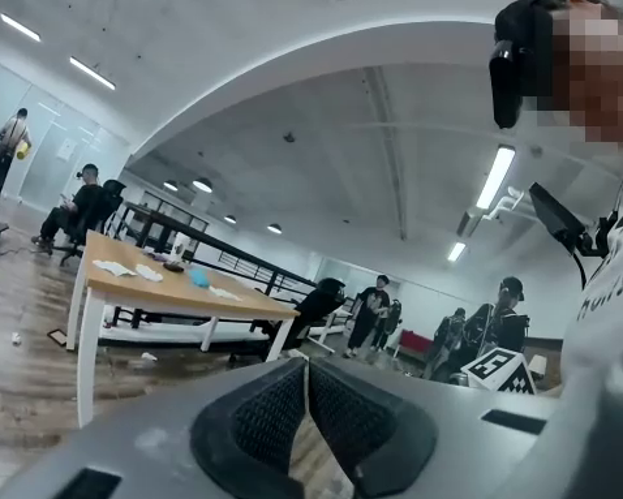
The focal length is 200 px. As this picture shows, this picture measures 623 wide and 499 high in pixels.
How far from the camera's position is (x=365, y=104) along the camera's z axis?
235.6 centimetres

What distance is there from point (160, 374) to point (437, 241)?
6.157 metres

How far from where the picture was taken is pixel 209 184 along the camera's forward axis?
4673mm

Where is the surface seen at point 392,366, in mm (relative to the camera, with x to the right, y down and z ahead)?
(1702, 2390, 3515)

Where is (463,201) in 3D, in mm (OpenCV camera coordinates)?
(2863, -944, 3206)

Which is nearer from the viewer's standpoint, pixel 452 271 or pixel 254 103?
pixel 254 103

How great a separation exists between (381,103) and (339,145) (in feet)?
3.668

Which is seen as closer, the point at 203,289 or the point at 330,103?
the point at 203,289

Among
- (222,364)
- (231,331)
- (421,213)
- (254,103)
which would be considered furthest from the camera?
(421,213)

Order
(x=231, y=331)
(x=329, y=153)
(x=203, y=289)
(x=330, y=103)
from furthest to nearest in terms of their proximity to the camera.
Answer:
(x=329, y=153)
(x=330, y=103)
(x=231, y=331)
(x=203, y=289)

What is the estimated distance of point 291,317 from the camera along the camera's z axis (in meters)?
1.315

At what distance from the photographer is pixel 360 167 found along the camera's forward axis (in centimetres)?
361.4

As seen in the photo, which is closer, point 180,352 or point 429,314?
point 180,352

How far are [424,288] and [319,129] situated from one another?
178.65 inches

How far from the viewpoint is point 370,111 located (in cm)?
242.3

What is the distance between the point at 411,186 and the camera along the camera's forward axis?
11.882ft

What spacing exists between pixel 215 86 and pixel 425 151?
2922 mm

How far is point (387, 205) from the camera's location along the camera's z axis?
4409 millimetres

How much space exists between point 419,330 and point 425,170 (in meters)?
3.847

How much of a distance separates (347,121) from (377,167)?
41.50 inches

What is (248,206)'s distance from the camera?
246.66 inches

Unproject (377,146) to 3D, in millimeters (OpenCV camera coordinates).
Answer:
(1088, -1706, 3014)

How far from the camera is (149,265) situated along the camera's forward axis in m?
0.765
